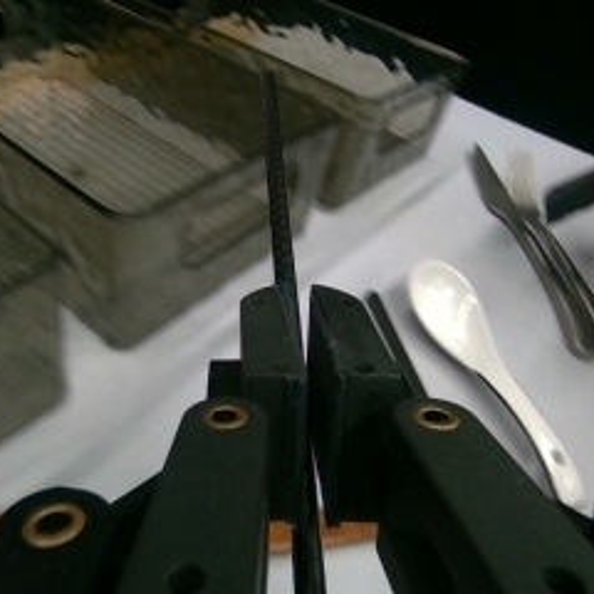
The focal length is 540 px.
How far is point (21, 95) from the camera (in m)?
0.394
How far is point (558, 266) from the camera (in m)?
0.346
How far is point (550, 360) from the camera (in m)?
0.290
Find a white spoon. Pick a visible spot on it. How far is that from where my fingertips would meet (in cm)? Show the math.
Where the fingertips would meet: pixel (298, 327), depth ~ 11.2 cm
White spoon: pixel (444, 303), depth ~ 28.7 cm
Ahead = object depth - fingertip depth = 28.7 - 11.2 = 17.5 cm
Right of the fingertips ~ 9.5 cm
Down from the fingertips ~ -0.3 cm
Distance = sqrt(ahead**2 + right**2 + down**2) = sqrt(17.5**2 + 9.5**2 + (-0.3)**2) = 19.9 cm
